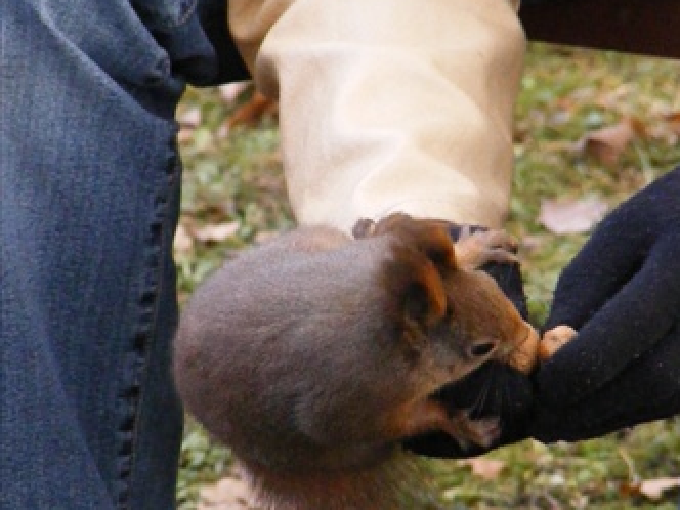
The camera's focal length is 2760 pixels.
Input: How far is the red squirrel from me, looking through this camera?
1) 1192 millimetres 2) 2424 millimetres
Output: 1)
